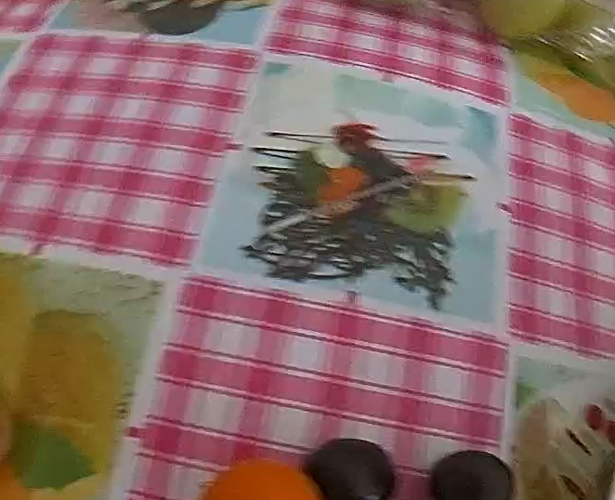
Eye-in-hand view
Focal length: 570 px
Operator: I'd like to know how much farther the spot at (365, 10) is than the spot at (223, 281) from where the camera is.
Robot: 9.1 centimeters
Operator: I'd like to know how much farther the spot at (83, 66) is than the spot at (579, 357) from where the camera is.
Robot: 5.3 centimeters
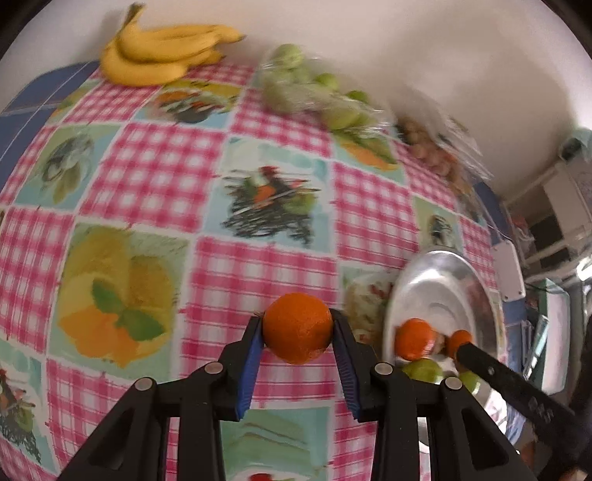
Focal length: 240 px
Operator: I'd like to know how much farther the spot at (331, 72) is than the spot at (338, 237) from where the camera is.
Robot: 8.7 centimeters
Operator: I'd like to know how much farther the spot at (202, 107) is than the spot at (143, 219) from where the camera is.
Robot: 7.4 centimeters
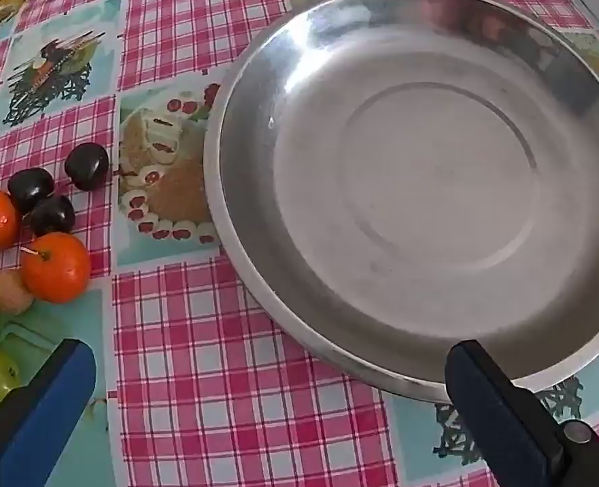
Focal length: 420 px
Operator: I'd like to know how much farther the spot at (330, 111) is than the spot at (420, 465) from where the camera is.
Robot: 6.5 centimeters
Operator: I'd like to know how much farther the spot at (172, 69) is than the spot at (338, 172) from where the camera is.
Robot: 3.4 centimeters
